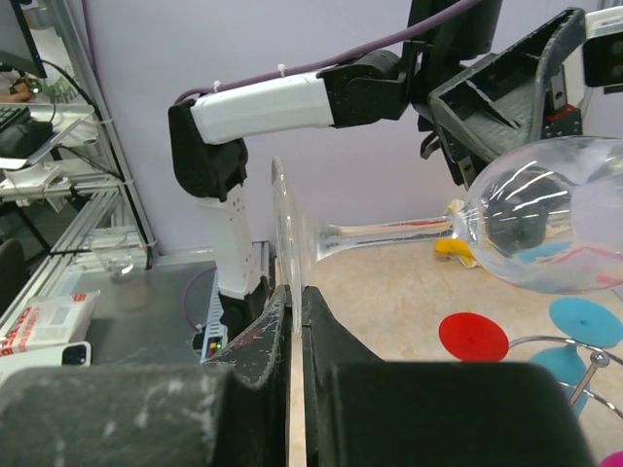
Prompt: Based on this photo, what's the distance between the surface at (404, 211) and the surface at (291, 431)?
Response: Estimated: 955 mm.

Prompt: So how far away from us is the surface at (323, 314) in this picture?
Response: About 106 mm from the camera.

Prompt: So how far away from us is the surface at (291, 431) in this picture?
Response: 70 mm or so.

